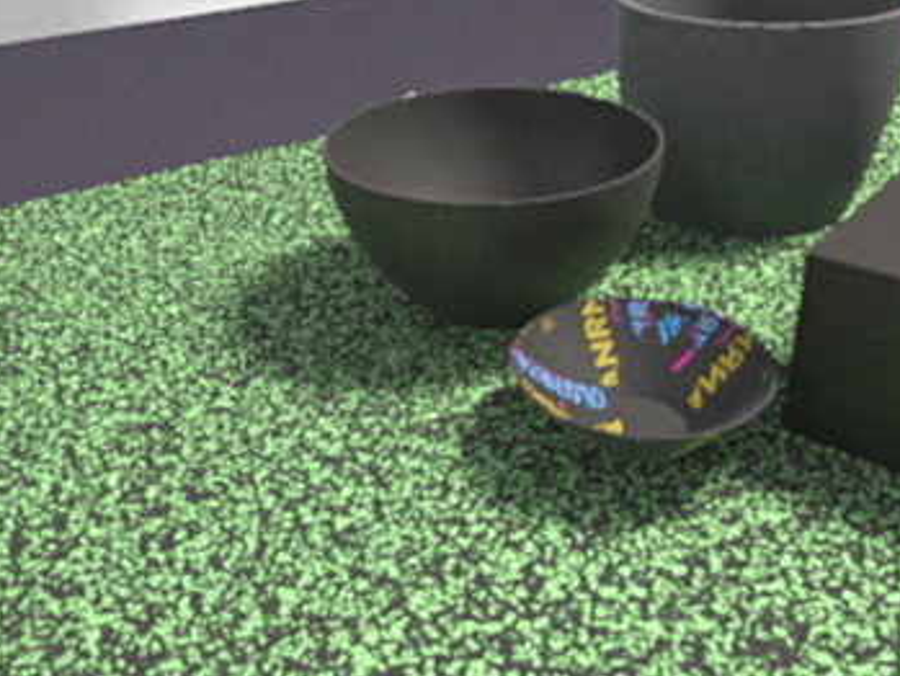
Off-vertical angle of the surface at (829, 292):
0 degrees
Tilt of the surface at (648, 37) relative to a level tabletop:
88 degrees
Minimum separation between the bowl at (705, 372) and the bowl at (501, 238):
0.014 m
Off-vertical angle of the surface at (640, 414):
90 degrees
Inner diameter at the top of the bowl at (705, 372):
0.095 m
